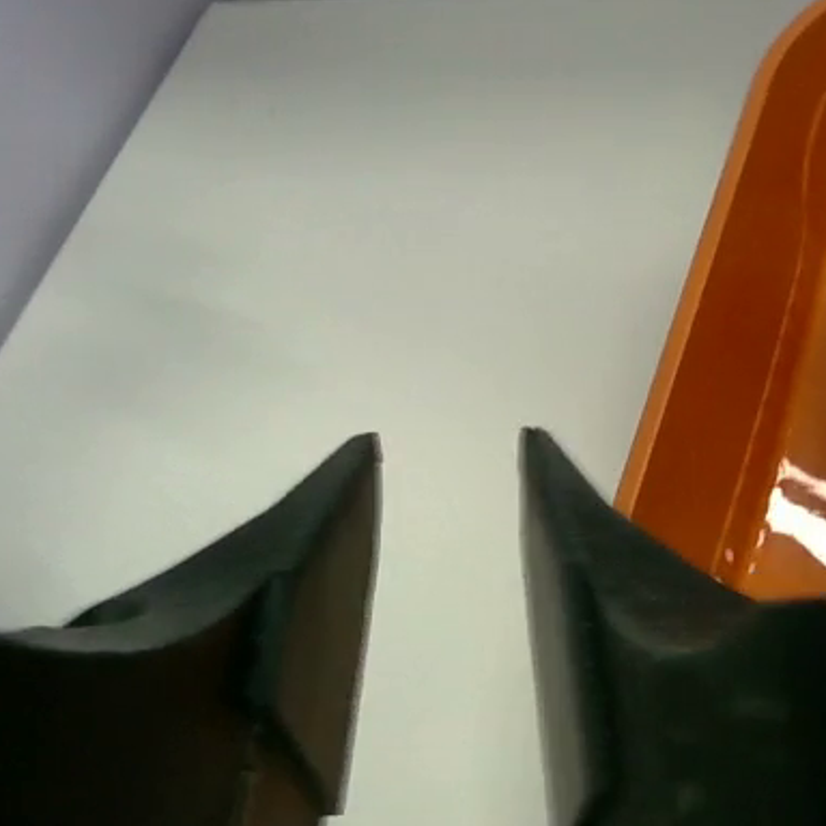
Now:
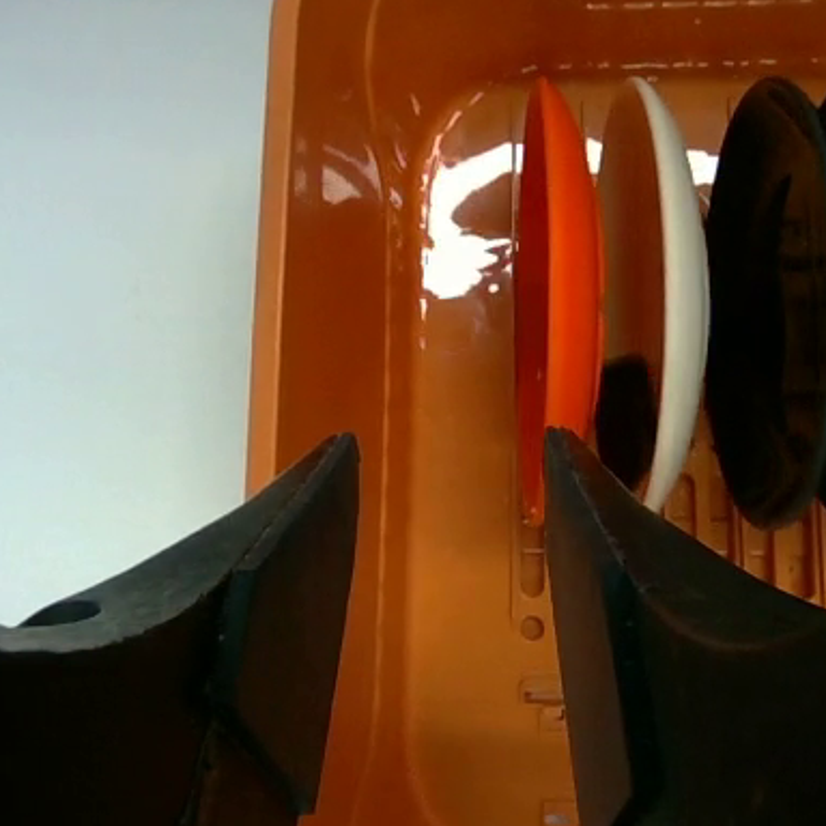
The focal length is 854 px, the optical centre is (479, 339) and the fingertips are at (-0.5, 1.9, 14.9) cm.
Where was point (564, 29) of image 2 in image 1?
out of view
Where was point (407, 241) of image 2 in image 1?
[808, 307]
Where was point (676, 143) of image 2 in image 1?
out of view
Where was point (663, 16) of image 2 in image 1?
out of view
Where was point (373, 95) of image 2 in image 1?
[806, 173]
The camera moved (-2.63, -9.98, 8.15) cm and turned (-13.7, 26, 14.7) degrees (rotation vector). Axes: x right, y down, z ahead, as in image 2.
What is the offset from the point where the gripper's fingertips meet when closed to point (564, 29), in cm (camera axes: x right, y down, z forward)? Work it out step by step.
Match in image 1: out of view, so can't triangulate
Depth: about 34.3 cm
Right of the camera = (x - centre x) * depth / focal length = (564 - 479) * 34.3 / 854 = 3.4 cm
Down from the camera = (y - centre y) * depth / focal length = (29 - 339) * 34.3 / 854 = -12.5 cm
From the fingertips = (right, down, depth) - fingertips = (3.4, -12.5, 34.3) - (-0.5, 1.9, 14.9) = (3.9, -14.4, 19.4) cm
Between the fingers? no
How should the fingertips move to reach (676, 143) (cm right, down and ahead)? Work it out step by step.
Match in image 1: out of view, so can't triangulate
Depth: about 23.7 cm
Right of the camera = (x - centre x) * depth / focal length = (676 - 479) * 23.7 / 854 = 5.5 cm
Down from the camera = (y - centre y) * depth / focal length = (143 - 339) * 23.7 / 854 = -5.4 cm
From the fingertips = (right, down, depth) - fingertips = (5.5, -5.4, 23.7) - (-0.5, 1.9, 14.9) = (6.0, -7.3, 8.8) cm
Between the fingers? no
